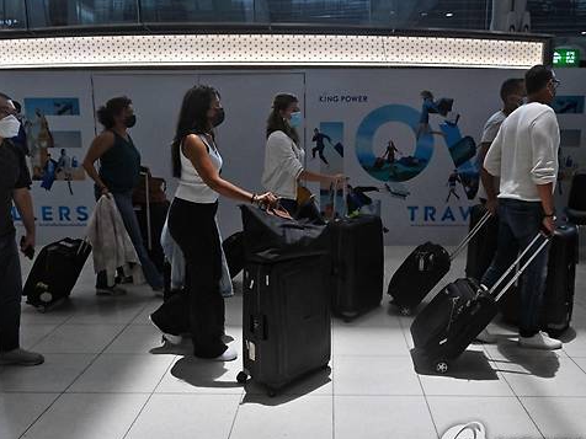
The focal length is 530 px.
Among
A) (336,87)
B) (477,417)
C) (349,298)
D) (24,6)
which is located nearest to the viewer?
(477,417)

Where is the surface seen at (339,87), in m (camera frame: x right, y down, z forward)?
(0.50, -1.40, 5.66)

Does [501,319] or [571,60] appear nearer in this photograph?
[501,319]

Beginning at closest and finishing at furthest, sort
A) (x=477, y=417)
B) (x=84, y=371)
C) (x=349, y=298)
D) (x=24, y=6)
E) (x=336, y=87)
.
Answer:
1. (x=477, y=417)
2. (x=84, y=371)
3. (x=349, y=298)
4. (x=336, y=87)
5. (x=24, y=6)

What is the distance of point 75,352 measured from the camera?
340 cm

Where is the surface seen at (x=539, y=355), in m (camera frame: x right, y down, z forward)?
(1.52, 0.84, 3.21)

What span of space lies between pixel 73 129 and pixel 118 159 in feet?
6.94

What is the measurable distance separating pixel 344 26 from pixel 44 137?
3442 mm

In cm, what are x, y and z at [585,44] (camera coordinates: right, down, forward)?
(490, -293, 869)

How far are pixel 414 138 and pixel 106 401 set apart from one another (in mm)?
4161

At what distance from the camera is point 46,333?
3.72m

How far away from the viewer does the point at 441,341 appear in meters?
2.93

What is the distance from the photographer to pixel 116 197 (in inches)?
168

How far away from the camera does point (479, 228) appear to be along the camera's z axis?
3.77m

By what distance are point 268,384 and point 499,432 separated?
44.2 inches

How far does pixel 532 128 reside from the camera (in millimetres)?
2988

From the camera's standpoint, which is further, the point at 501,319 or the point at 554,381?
the point at 501,319

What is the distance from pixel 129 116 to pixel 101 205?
735mm

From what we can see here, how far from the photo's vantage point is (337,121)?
574 centimetres

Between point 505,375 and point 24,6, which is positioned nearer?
point 505,375

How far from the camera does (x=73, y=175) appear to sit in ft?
19.8

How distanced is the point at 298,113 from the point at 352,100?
2.01m

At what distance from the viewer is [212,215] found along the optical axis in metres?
3.01
